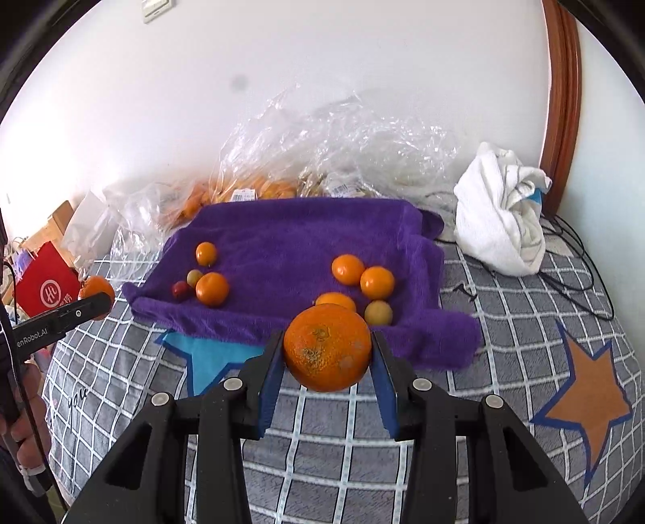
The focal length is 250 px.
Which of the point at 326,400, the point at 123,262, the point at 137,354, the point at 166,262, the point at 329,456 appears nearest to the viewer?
the point at 329,456

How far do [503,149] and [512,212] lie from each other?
0.916 feet

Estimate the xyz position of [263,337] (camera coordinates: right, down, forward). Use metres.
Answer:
(-0.060, 0.058, 0.220)

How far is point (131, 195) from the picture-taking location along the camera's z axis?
0.390 meters

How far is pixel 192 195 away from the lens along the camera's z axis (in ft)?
1.360

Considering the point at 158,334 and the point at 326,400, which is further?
the point at 158,334

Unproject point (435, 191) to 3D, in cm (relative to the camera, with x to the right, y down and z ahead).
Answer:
(18.0, -14.0, 37.3)

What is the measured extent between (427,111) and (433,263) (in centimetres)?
31.8

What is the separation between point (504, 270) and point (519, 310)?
5.2 cm

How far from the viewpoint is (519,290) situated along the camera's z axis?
235 millimetres

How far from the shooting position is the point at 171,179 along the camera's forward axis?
48.9cm

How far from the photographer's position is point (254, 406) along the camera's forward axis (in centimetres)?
6.8

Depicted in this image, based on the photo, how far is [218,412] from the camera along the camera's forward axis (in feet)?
0.199

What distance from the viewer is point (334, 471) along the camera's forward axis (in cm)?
14.5

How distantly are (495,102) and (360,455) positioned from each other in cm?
57.5

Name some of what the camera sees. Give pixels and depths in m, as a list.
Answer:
- purple towel (290, 242): 0.332 m
- grey checked bedcover (504, 323): 0.209 m
- white cloth (500, 218): 0.229 m
- scarred tangerine (327, 354): 0.096 m

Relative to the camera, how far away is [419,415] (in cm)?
6.5

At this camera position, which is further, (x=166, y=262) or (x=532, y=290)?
(x=166, y=262)
